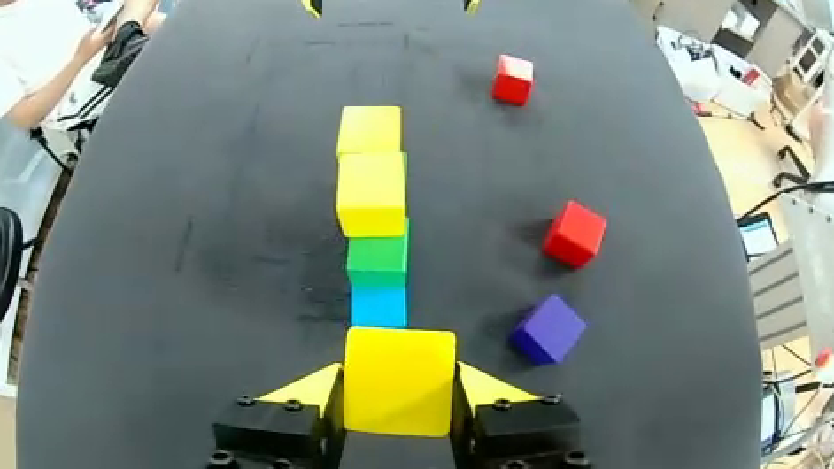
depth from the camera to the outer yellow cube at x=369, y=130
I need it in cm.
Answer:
about 18.3 cm
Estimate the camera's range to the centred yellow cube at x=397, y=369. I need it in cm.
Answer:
about 10.2 cm
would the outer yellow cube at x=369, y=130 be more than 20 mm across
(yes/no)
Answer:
yes
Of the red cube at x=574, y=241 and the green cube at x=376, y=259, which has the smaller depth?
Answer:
the green cube
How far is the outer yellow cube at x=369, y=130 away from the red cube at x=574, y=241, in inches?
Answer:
about 5.7 in
